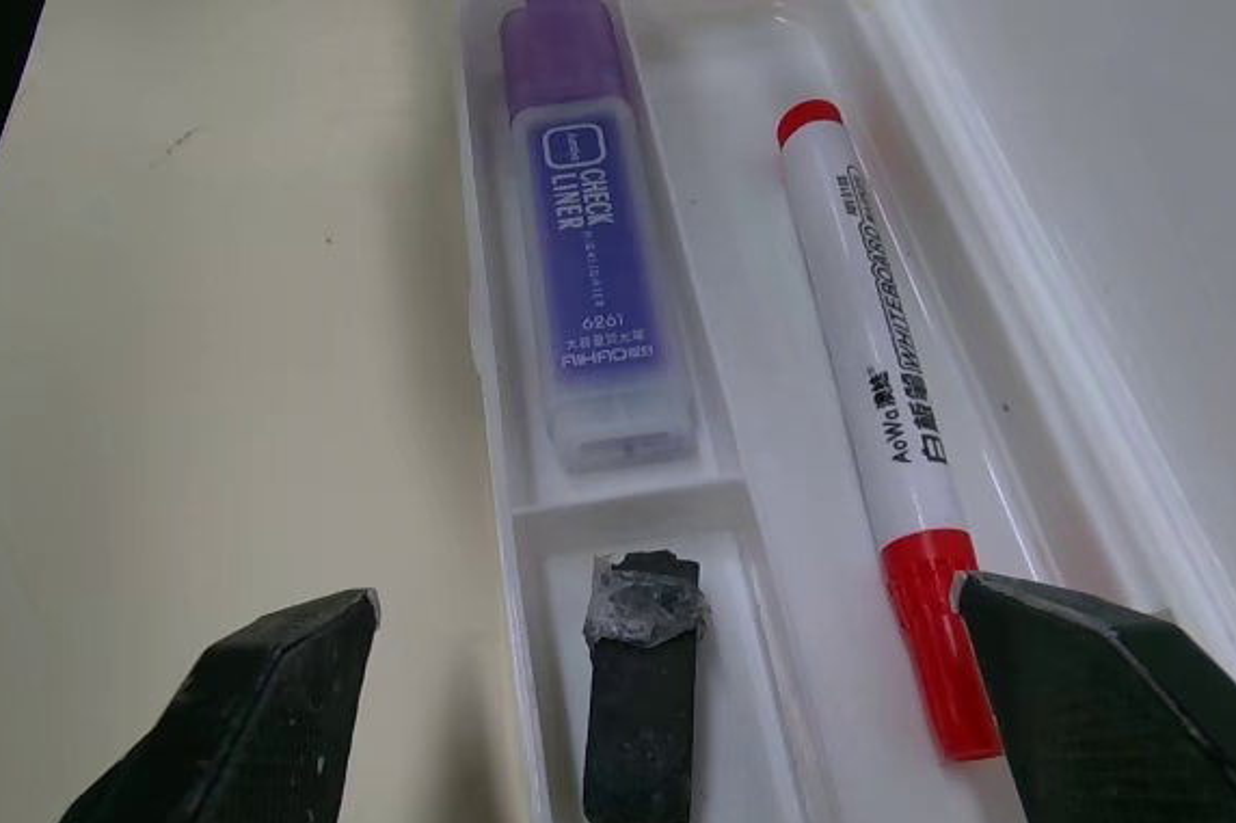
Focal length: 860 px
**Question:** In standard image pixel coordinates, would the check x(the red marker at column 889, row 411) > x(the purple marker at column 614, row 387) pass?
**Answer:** yes

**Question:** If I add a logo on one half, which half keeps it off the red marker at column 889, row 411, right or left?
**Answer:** left

